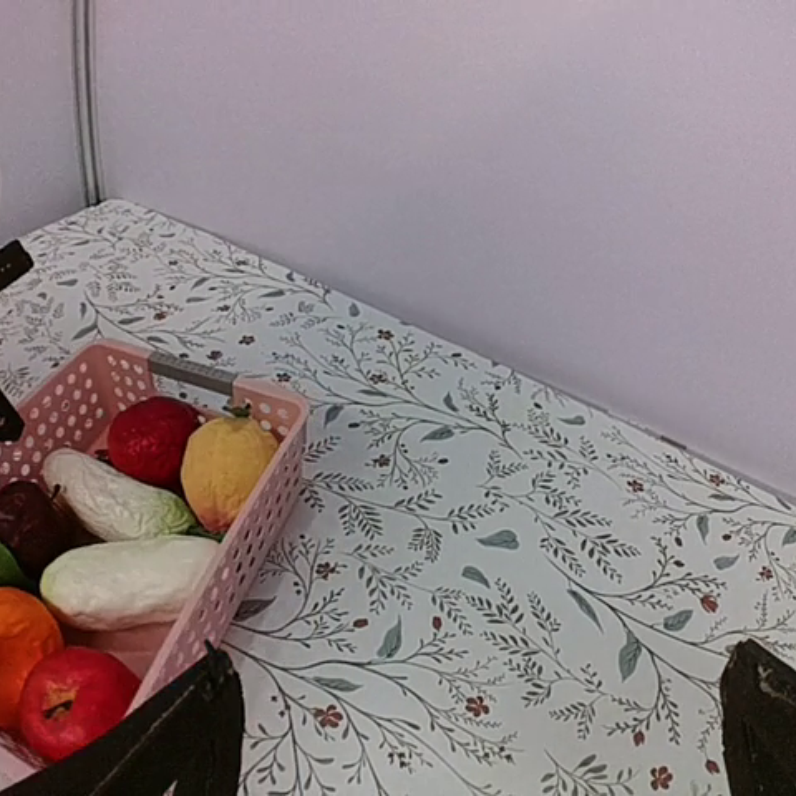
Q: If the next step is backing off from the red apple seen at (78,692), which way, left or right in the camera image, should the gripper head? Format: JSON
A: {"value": "right"}
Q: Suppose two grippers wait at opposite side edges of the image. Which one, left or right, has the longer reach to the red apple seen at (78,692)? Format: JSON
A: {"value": "right"}
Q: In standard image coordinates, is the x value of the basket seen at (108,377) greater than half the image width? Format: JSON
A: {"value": "no"}
